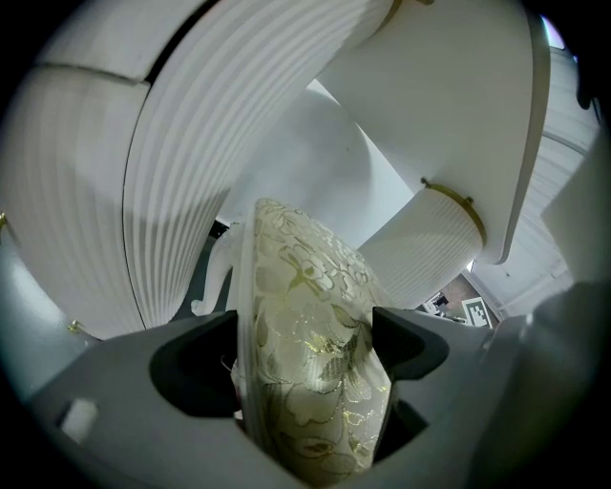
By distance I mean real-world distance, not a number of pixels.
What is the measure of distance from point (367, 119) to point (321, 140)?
179 millimetres

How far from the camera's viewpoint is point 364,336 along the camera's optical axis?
104 mm

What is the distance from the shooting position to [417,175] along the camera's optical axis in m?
0.42

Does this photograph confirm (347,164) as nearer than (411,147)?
No

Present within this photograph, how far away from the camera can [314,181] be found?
1.725 ft

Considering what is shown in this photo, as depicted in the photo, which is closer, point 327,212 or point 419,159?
point 419,159

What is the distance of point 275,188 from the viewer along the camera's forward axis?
1.706 feet

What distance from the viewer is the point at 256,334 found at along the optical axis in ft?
0.26

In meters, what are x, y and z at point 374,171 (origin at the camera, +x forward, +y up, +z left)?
(0.519, 0.290, -0.282)

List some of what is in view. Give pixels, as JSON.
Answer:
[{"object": "white stool leg", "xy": [219, 278]}, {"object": "cushion", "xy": [306, 286]}]

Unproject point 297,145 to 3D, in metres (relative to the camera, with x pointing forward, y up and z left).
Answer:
(0.442, 0.335, 0.027)

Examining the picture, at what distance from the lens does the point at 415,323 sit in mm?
69

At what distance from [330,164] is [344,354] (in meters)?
0.56

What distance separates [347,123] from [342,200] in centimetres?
29.3

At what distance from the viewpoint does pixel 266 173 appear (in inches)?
18.96

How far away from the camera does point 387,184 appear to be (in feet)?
1.82

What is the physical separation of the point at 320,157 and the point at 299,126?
12.9cm
